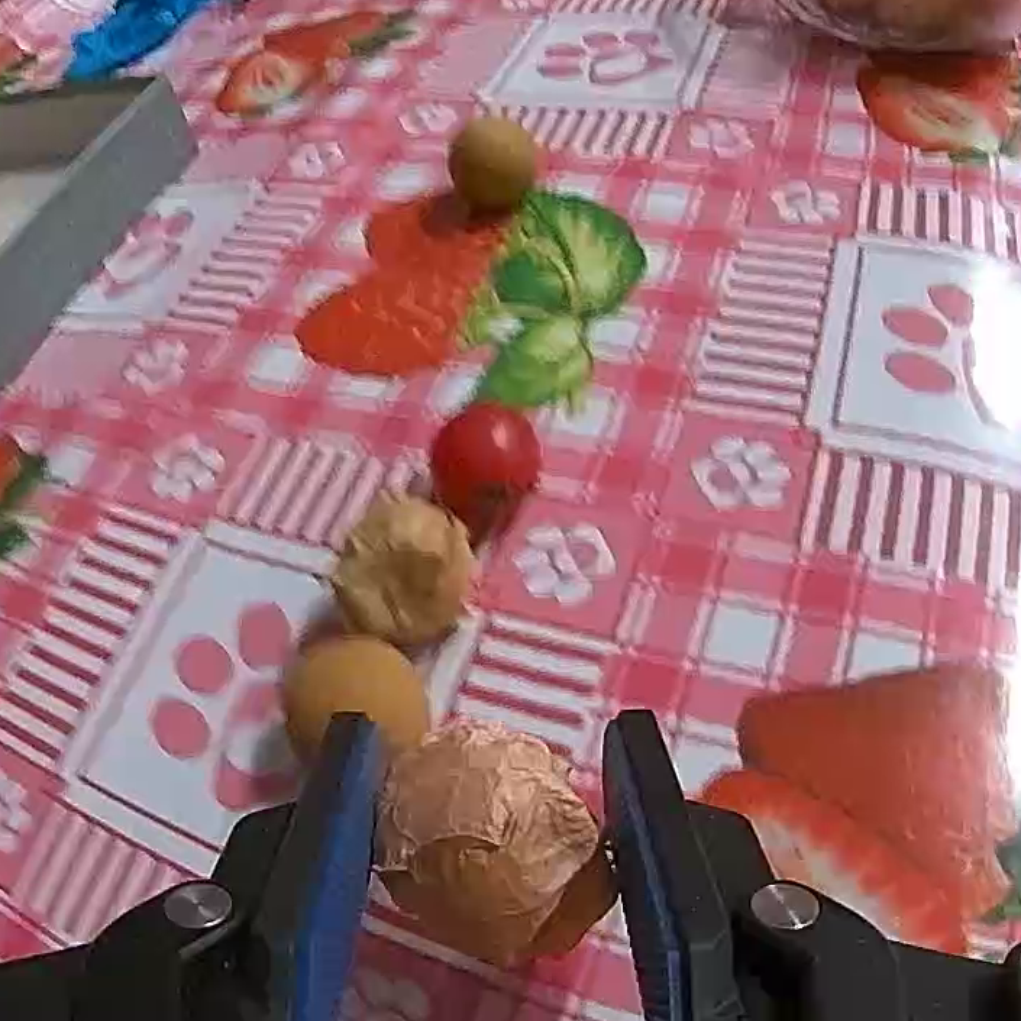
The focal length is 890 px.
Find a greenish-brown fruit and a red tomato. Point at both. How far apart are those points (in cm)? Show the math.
Greenish-brown fruit: at (491, 165), depth: about 22.8 cm
Red tomato: at (487, 455), depth: about 17.1 cm
Offset across the image: about 8.2 cm
Depth offset = 22.8 - 17.1 = 5.7 cm
Total distance = sqrt(offset across the image^2 + depth offset^2) = sqrt(8.2^2 + 5.7^2) = 10.0 cm
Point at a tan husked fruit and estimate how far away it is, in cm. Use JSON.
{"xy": [491, 839], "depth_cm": 9.5}
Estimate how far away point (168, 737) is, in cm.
16.8
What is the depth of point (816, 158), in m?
0.231
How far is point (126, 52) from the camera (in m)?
0.374
